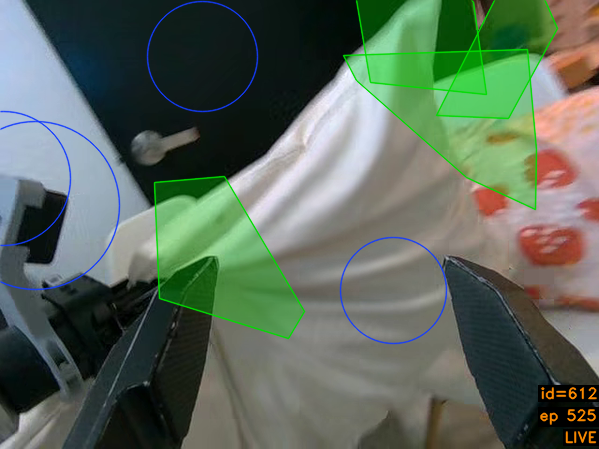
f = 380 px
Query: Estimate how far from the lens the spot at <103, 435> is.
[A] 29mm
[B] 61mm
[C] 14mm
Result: [B] 61mm
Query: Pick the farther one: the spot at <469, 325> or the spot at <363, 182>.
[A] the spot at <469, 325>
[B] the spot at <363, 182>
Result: [B] the spot at <363, 182>
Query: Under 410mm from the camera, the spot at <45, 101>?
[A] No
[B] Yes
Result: [A] No
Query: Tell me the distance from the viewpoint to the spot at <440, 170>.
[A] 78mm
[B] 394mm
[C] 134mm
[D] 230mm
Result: [D] 230mm
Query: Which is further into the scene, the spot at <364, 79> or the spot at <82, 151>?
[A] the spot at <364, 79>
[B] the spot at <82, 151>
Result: [B] the spot at <82, 151>
